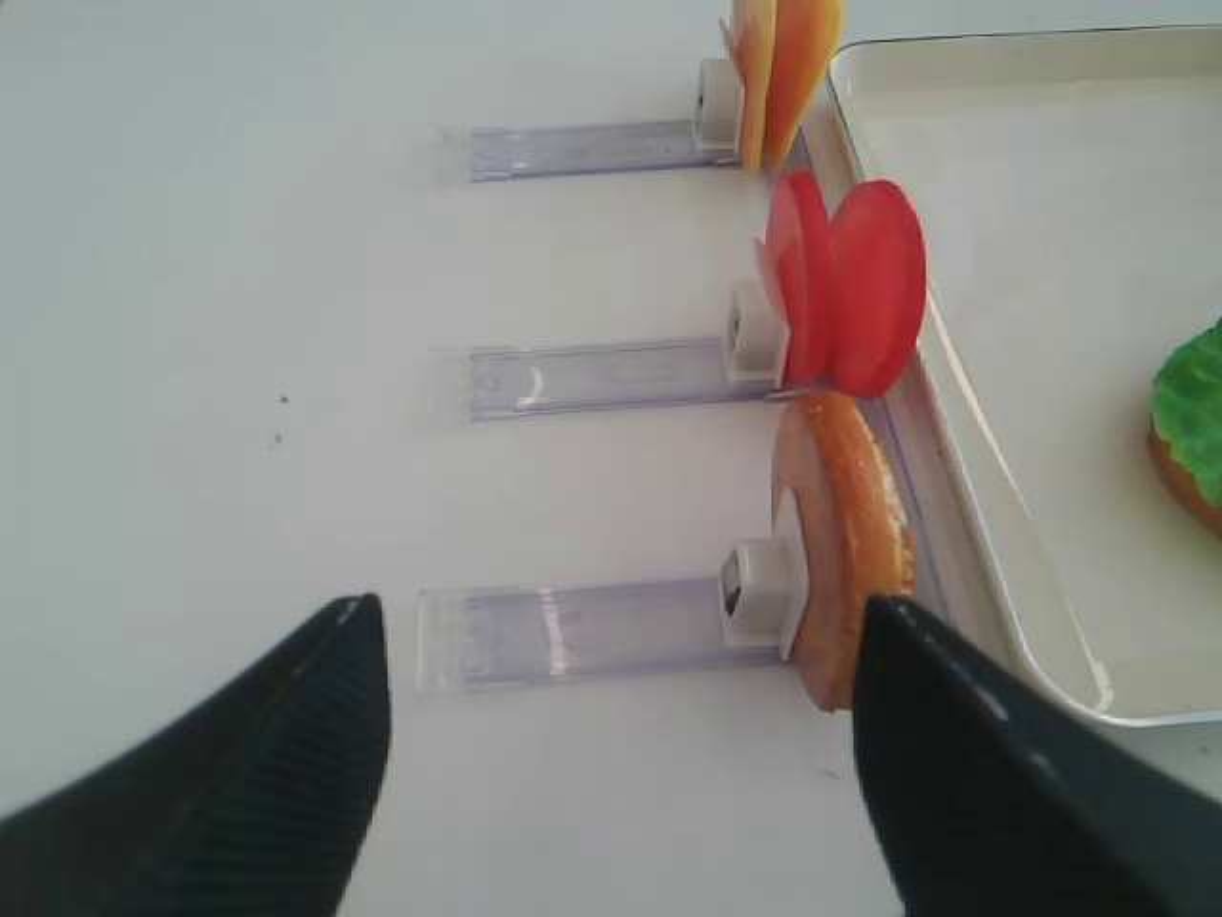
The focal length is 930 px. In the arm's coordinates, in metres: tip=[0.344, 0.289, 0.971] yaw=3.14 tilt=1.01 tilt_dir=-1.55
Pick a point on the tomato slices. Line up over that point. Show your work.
Tomato slices: pixel (850, 283)
Going straight down, the gripper lands at: (647, 904)
Gap right in the image ≈ 0.085 m
Gap up in the image ≈ 0.199 m
Image right, in the arm's axes = (cos(yaw), sin(yaw)) = (cos(3.14), sin(3.14)) = (-1.000, 0.002)
Image up, in the arm's axes = (-sin(yaw), cos(yaw)) = (-0.002, -1.000)
Move = gap right × image right + gap up × image up = 0.085 × (-1.000, 0.002) + 0.199 × (-0.002, -1.000) = (-0.085, -0.199) m
Target = tip + move = (0.344, 0.289) + (-0.085, -0.199) = (0.259, 0.090) m
Distance to move = √((-0.085)² + (-0.199)²) = 0.216 m
Lined up to begin with (within 0.02 m)? 0.216 ≥ 0.02, so no
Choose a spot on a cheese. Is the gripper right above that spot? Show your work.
Cheese: pixel (781, 60)
Going straight down, the gripper lands at: (647, 904)
Gap right in the image ≈ 0.072 m
Gap up in the image ≈ 0.324 m
Image right, in the arm's axes = (cos(yaw), sin(yaw)) = (cos(3.14), sin(3.14)) = (-1.000, 0.002)
Image up, in the arm's axes = (-sin(yaw), cos(yaw)) = (-0.002, -1.000)
Move = gap right × image right + gap up × image up = 0.072 × (-1.000, 0.002) + 0.324 × (-0.002, -1.000) = (-0.073, -0.324) m
Target = tip + move = (0.344, 0.289) + (-0.073, -0.324) = (0.271, -0.035) m
Distance to move = √((-0.073)² + (-0.324)²) = 0.332 m
Lined up (within 0.02 m)? 0.332 ≥ 0.02, so no
